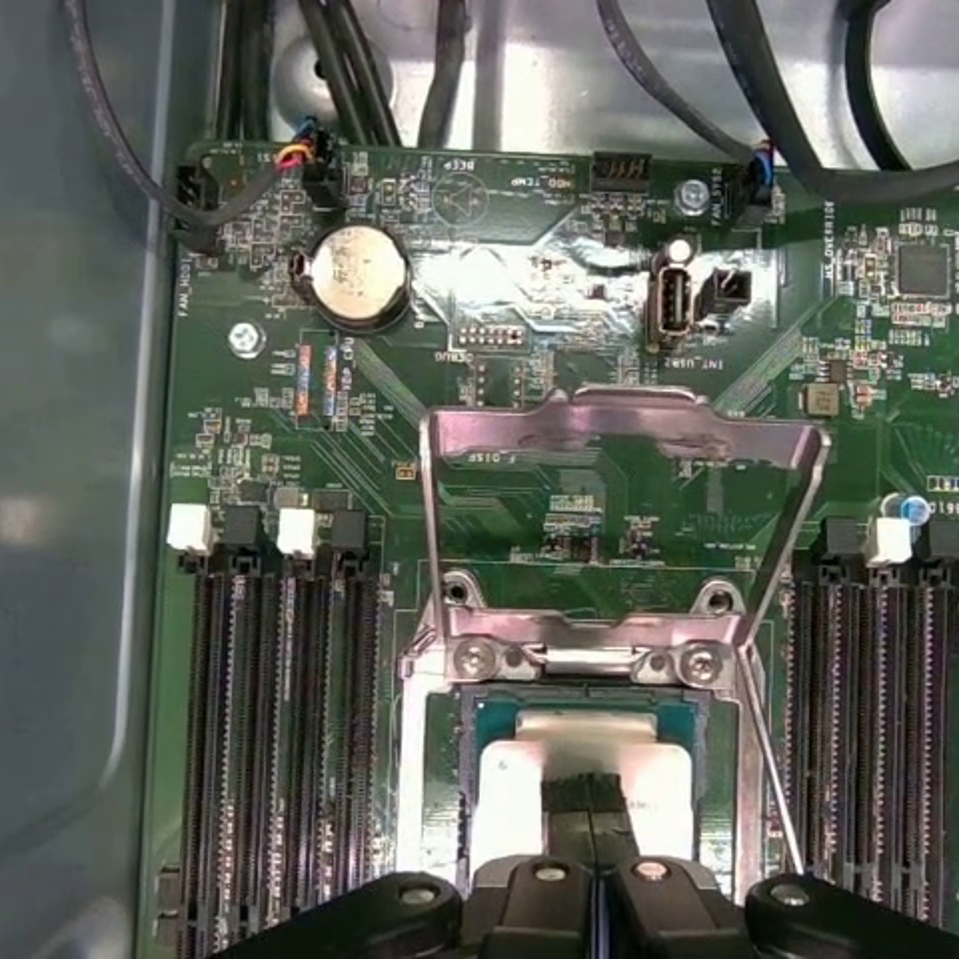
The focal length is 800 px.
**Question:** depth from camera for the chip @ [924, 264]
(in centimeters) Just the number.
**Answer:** 17.3

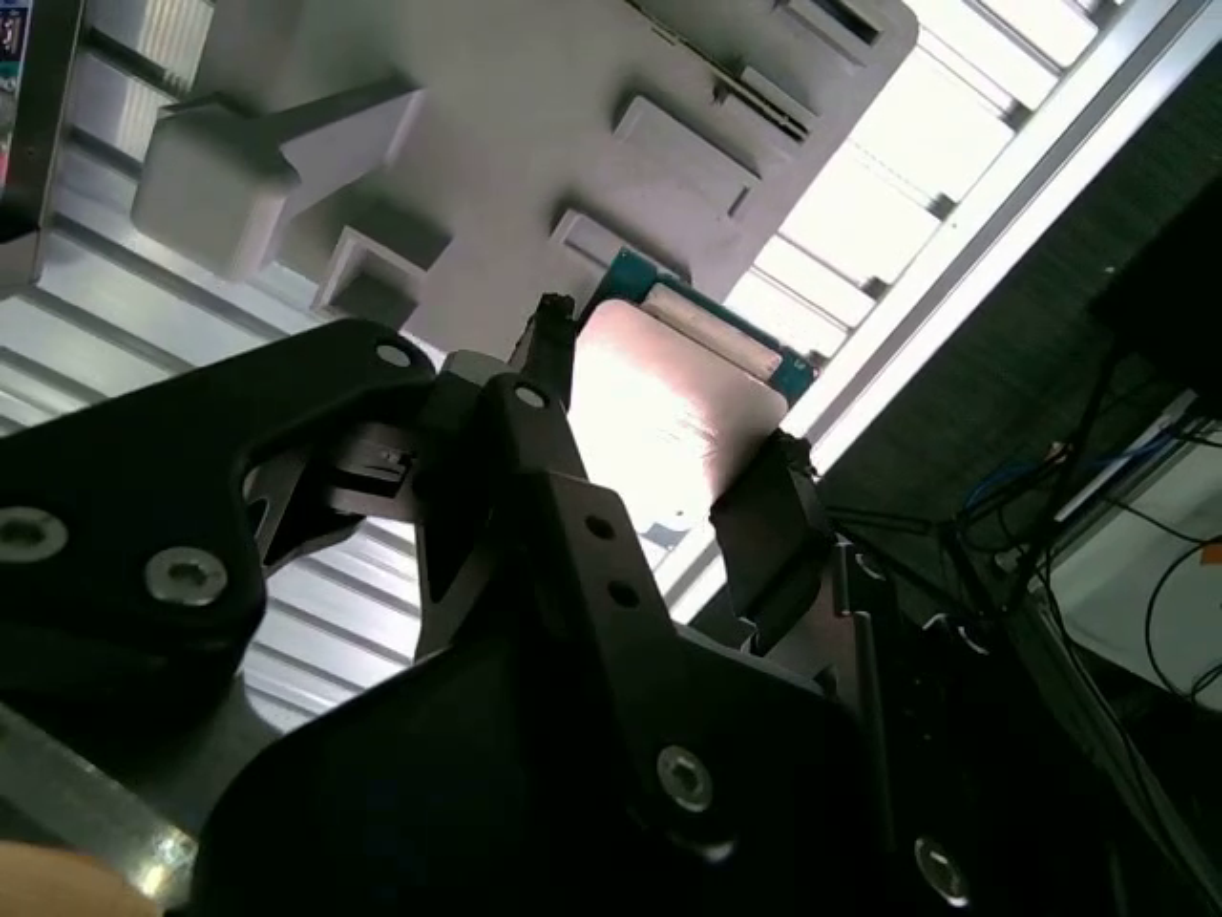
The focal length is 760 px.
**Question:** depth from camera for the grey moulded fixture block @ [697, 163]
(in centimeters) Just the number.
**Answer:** 27.7

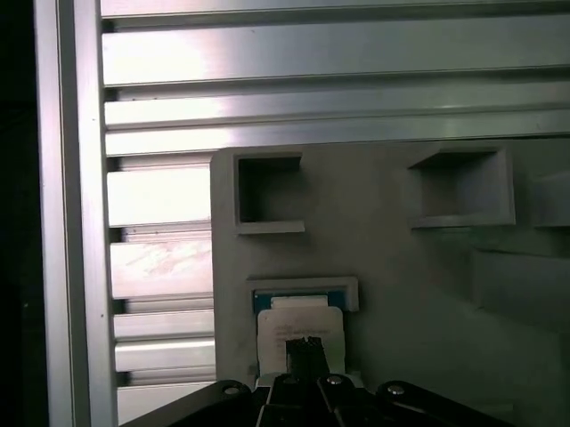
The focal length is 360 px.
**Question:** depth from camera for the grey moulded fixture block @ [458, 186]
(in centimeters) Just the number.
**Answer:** 19.0

